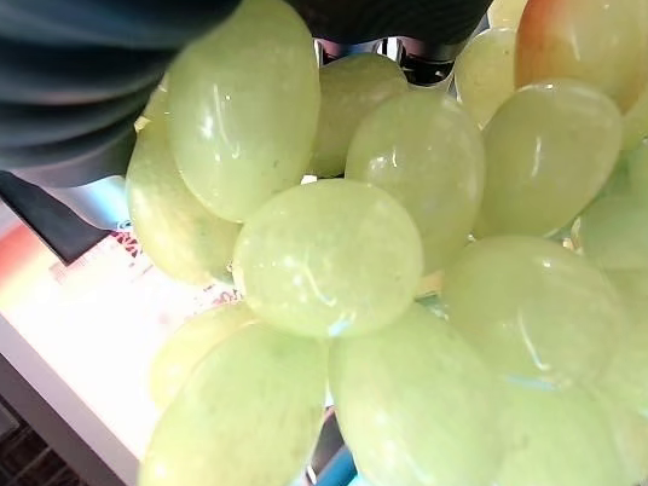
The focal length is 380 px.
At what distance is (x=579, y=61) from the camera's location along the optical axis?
76 millimetres

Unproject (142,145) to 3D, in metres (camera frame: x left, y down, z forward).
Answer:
(0.034, -0.018, 0.070)

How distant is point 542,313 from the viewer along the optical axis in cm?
6.7

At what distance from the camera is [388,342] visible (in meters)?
0.065

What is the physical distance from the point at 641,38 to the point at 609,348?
5.8 centimetres

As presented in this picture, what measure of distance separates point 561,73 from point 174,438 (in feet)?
0.323

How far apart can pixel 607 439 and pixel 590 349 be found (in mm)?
21

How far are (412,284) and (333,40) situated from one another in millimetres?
54

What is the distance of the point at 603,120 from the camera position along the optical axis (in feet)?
0.239

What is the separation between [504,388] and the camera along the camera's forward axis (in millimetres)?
70

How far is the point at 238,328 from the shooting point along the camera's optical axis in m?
0.073

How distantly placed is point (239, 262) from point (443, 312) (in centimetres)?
4.1

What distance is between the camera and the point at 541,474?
0.070m

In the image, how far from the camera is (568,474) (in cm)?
7.0

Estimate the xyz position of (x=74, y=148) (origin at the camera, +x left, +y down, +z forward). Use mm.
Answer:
(37, -14, 55)

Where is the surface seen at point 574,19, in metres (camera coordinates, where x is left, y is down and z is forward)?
(-0.047, -0.042, 0.075)

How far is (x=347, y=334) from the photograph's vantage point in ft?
0.201

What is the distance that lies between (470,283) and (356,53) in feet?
0.188
